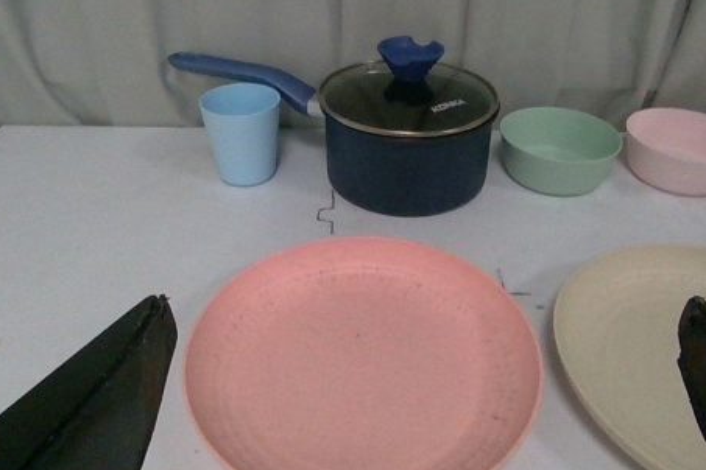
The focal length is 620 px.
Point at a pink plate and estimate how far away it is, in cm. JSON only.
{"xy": [365, 371], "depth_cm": 41.7}
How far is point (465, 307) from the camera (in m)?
0.460
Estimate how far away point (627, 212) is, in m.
0.581
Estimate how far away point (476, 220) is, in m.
0.572
